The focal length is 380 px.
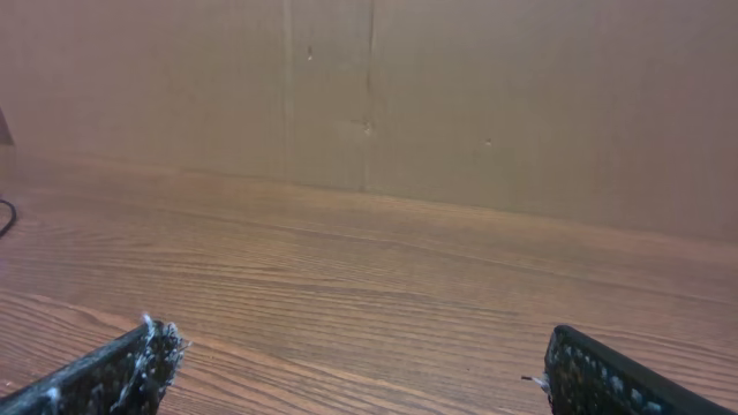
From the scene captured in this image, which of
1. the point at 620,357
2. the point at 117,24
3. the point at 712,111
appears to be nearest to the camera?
the point at 620,357

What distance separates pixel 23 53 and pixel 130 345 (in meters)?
0.963

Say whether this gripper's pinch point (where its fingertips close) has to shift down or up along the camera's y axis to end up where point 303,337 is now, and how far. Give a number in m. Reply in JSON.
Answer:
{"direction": "down", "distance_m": 0.087}

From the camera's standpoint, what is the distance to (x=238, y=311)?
1.229 ft

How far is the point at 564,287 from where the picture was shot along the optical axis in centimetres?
42.8

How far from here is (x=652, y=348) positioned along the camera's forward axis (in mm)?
346

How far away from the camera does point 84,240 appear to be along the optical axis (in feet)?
1.592

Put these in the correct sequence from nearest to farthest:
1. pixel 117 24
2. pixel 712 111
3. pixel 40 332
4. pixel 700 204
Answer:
pixel 40 332 → pixel 712 111 → pixel 700 204 → pixel 117 24

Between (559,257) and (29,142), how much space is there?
107.2cm

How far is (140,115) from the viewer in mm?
719

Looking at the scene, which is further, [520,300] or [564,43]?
[564,43]

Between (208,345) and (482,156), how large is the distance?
1.506 ft

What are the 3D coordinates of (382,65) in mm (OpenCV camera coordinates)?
(25, -215, 573)

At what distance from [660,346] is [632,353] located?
33mm

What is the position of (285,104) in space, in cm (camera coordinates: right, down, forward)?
(-13.7, -17.2, 63.7)

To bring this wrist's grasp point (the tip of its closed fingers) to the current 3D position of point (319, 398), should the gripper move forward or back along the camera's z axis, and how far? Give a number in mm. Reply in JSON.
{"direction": "forward", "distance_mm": 195}

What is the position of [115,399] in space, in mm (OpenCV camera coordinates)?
(-48, 37, 71)

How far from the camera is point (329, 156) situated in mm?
653

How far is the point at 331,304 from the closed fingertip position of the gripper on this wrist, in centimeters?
30.3

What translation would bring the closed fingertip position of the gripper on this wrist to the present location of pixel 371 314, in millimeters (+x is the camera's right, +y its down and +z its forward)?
(6, 75, 283)

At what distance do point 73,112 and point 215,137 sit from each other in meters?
0.329

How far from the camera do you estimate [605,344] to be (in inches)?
13.77

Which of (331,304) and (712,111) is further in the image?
(712,111)

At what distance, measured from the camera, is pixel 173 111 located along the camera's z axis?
27.46 inches

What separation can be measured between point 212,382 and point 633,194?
0.600m

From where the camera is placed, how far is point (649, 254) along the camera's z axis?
50.0cm
